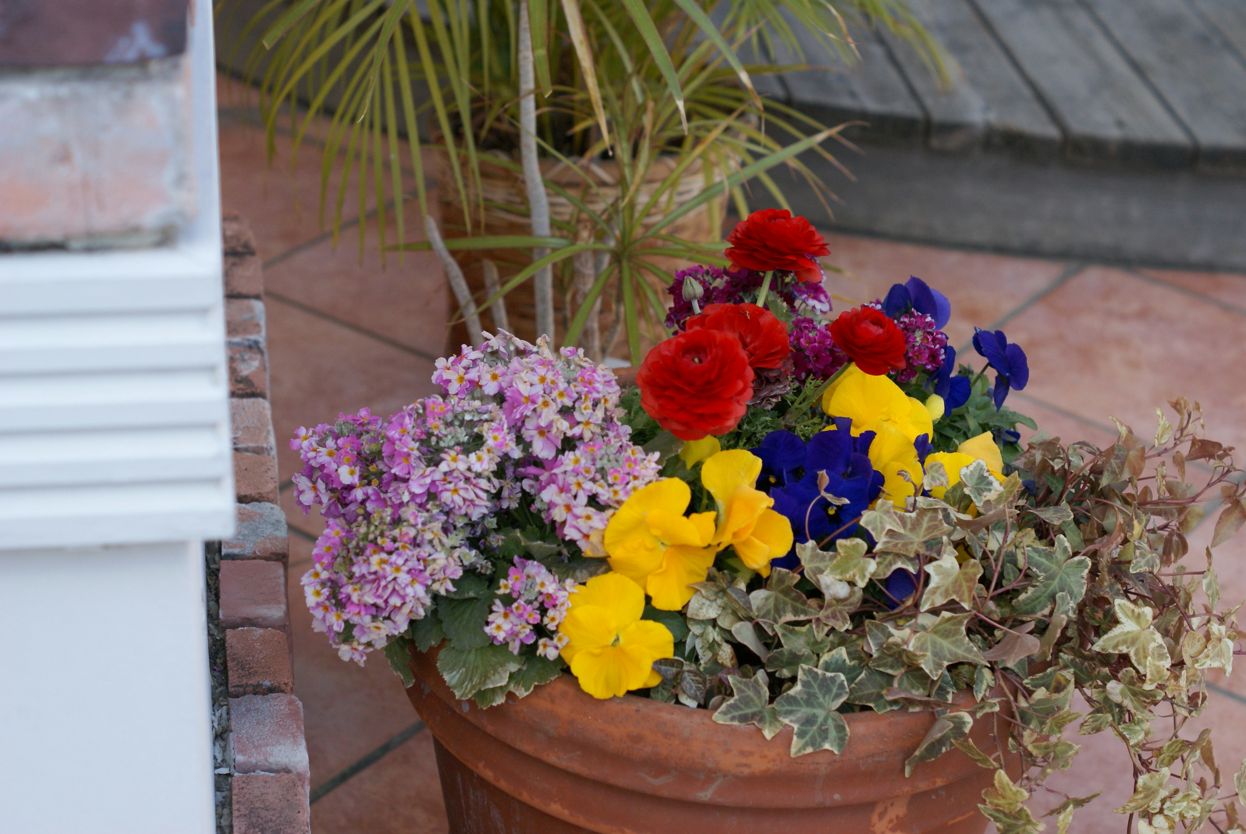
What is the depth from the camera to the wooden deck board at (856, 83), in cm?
382.2
